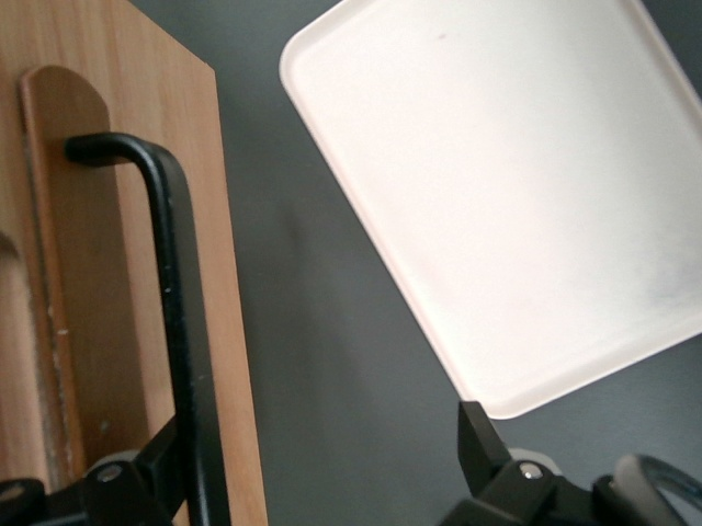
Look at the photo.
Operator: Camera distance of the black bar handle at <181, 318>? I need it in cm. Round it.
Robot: 12 centimeters
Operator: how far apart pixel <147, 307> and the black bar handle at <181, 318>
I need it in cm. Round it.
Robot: 5 centimeters
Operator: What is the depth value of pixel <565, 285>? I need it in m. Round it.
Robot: 0.36 meters
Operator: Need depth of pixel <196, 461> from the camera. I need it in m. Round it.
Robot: 0.12 meters
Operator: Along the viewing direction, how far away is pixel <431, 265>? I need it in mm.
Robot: 376 millimeters
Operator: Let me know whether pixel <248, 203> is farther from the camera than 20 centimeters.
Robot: yes
